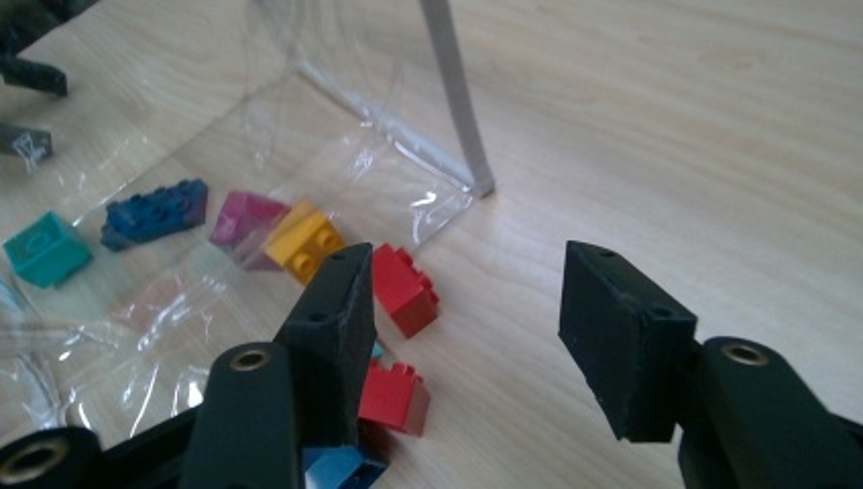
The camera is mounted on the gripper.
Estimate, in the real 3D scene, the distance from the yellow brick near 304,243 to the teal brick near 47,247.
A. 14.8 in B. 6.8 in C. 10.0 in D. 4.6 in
B
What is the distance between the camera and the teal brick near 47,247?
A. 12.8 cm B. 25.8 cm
B
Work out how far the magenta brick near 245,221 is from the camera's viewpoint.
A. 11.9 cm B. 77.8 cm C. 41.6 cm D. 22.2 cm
D
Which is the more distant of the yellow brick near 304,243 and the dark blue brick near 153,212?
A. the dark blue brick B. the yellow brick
A
